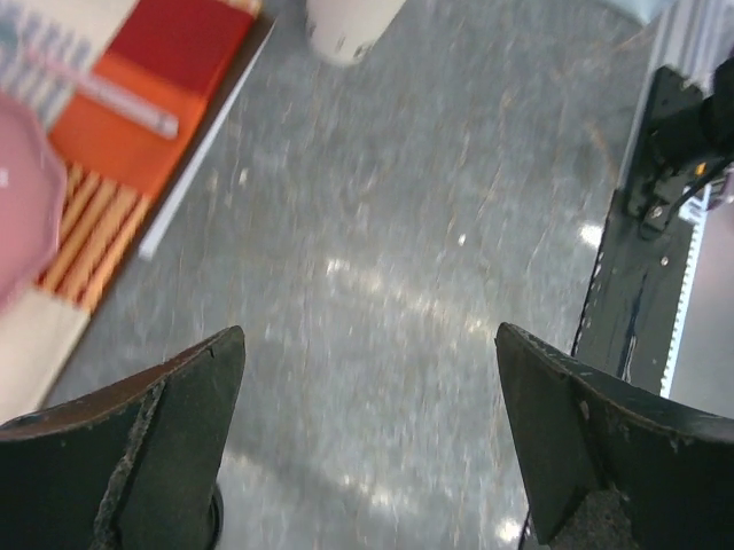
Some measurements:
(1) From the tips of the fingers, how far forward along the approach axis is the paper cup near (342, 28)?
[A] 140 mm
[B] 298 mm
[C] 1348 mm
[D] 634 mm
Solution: [B]
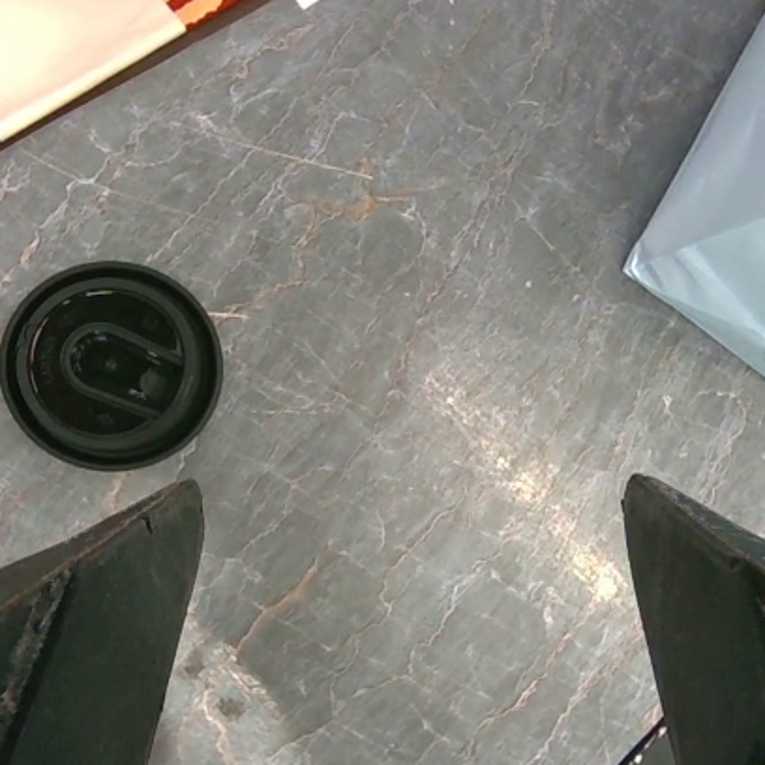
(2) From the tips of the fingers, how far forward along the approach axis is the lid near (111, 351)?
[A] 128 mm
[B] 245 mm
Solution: [A]
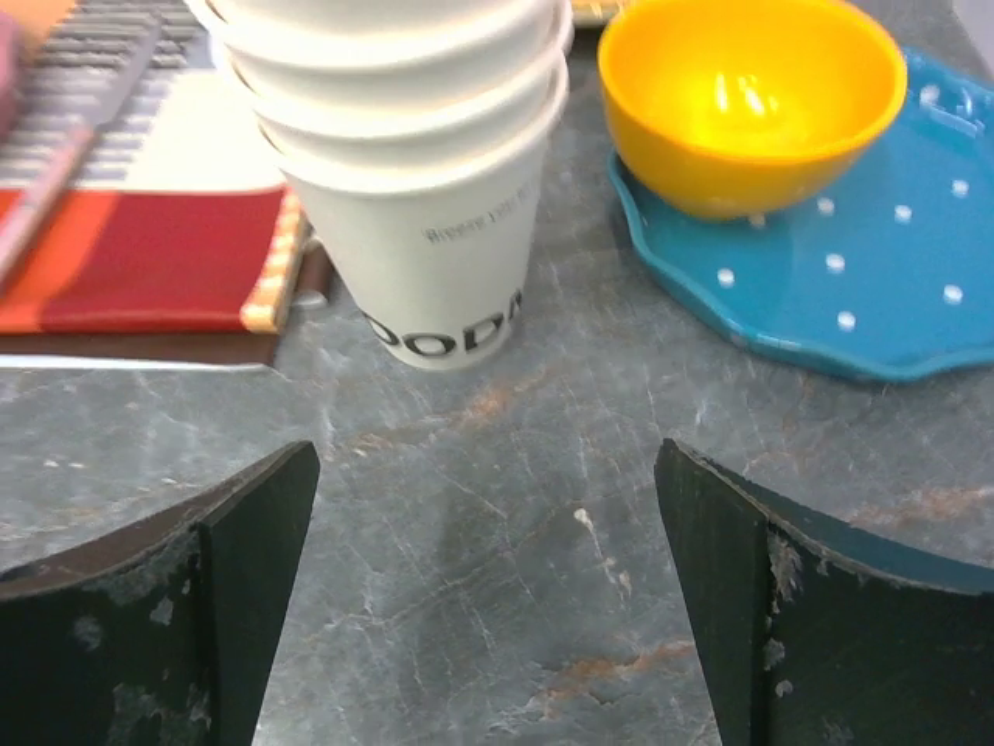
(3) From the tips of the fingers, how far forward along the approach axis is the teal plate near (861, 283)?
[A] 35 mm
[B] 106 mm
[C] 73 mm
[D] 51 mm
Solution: [B]
